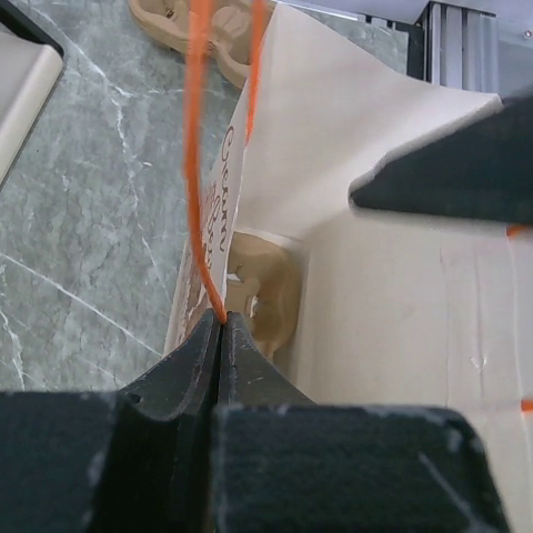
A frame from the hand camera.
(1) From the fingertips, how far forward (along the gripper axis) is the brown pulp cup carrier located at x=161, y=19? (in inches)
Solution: 15.5 in or so.
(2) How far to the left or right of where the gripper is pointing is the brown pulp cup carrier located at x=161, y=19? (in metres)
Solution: Looks like 0.082 m to the left.
